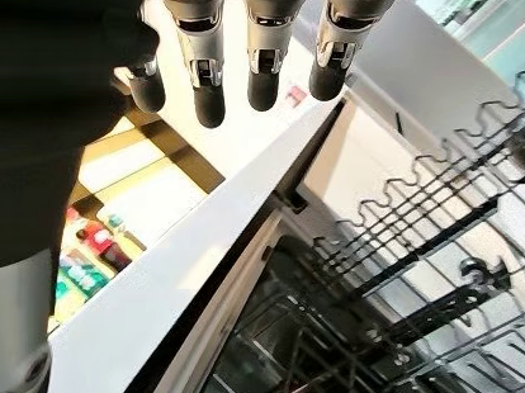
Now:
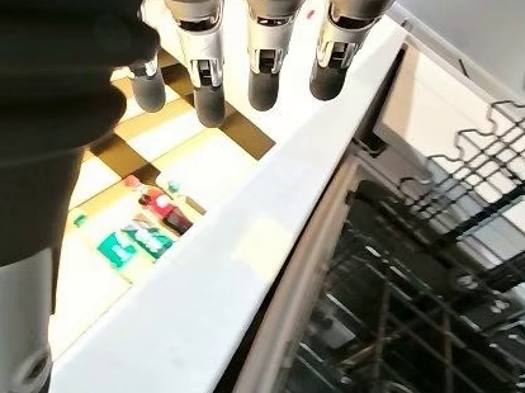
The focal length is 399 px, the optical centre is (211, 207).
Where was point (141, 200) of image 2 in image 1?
[78, 235]
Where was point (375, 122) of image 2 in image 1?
[301, 178]
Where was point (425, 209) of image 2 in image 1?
[335, 267]
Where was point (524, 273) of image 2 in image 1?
[420, 330]
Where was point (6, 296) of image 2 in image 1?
on the gripper
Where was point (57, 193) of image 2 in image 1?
on the gripper
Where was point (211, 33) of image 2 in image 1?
on the gripper
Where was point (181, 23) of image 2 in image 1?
on the gripper
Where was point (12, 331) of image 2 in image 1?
on the gripper
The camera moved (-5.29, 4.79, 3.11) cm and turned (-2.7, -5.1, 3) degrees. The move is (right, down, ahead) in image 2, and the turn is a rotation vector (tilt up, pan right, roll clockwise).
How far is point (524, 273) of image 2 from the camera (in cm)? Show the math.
In image 1: (420, 330)
Lens distortion: small
Corrected for the turn = (420, 330) rotated by (2.7, 5.1, -3) degrees = (470, 303)
Parallax in x = 470 - 524 = -54 px
Pixels from centre = 470 - 211 = 259 px
Depth = (focal length · move right - pixels from centre · move ahead) / parallax = (399 · (-5.29) - 259 · 3.11) / (-54) = (-2110.71 - 805.49) / (-54) = -2916.2 / (-54) = 54.0 cm
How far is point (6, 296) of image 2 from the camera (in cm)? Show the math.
In image 1: it moves with the camera, so can't triangulate
Depth by eye ≈ 7.0 cm
